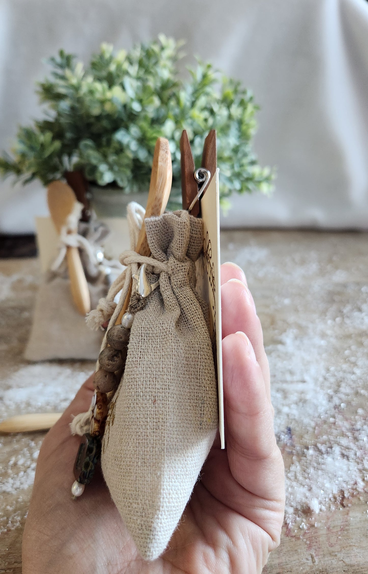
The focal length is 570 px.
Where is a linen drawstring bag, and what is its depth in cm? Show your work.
Position in the image: (164, 391)
Endpoints: (144, 558), (181, 210)
Apparent size = sqrt((181 - 144)**2 + (558 - 210)**2) = 350 px
Real size ~ 10.5 cm
Depth = focal length * real size / apparent size = 570 * 10.5 / 350 = 17.1 cm
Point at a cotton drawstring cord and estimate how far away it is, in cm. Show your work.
Position in the image: (118, 286)
Endpoints: (73, 434), (144, 210)
Apparent size = sqrt((144 - 73)**2 + (434 - 210)**2) = 235 px
Real size ~ 8.3 cm
Depth = focal length * real size / apparent size = 570 * 8.3 / 235 = 20.1 cm
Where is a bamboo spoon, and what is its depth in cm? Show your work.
Position in the image: (154, 199)
Endpoints: (119, 324), (167, 139)
Apparent size = sqrt((167 - 119)**2 + (324 - 139)**2) = 191 px
Real size ~ 6.2 cm
Depth = focal length * real size / apparent size = 570 * 6.2 / 191 = 18.5 cm
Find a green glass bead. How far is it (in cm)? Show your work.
Position in the image: (87, 458)
Endpoints: (81, 484), (91, 434)
Apparent size = sqrt((91 - 81)**2 + (484 - 434)**2) = 51 px
Real size ~ 1.7 cm
Depth = focal length * real size / apparent size = 570 * 1.7 / 51 = 19.0 cm
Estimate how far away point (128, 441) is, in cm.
16.7
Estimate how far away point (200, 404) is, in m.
0.17
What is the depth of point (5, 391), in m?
0.27
